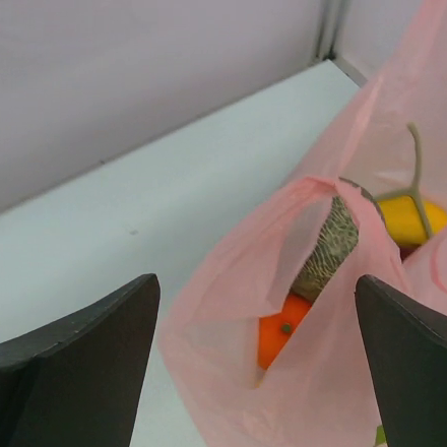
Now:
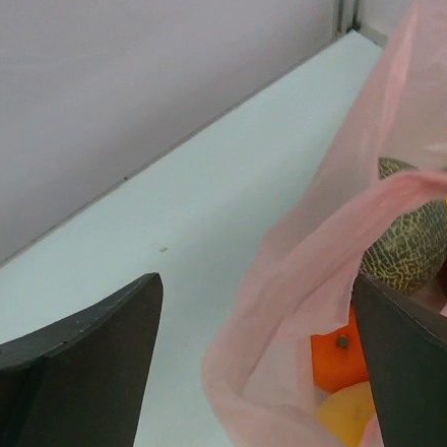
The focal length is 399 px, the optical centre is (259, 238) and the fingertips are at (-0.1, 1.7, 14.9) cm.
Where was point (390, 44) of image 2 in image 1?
[358, 93]
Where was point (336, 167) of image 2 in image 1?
[299, 180]
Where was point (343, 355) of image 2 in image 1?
[285, 339]
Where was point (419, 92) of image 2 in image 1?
[376, 132]
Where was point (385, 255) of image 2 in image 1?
[330, 258]
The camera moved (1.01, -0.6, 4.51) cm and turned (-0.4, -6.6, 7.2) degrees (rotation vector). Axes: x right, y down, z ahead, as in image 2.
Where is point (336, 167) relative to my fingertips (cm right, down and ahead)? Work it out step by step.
In image 1: (299, 180)
Lens distortion: small
Without the rotation = (299, 180) rotated by (0.4, 6.6, -7.2) degrees = (338, 169)
Disparity in x = 338 − 336 = 2 px, too small to triangulate
Depth by eye ≈ 25.2 cm
Right of the camera = (x − centre x) × depth ÷ focal length = (336 − 259) × 25.2 ÷ 399 = 4.9 cm
Down from the camera = (y − centre y) × depth ÷ focal length = (167 − 238) × 25.2 ÷ 399 = -4.5 cm
Offset = (right, down, depth) − fingertips = (4.9, -4.5, 25.2) − (-0.1, 1.7, 14.9) = (5.0, -6.2, 10.3) cm
Between the fingers? no
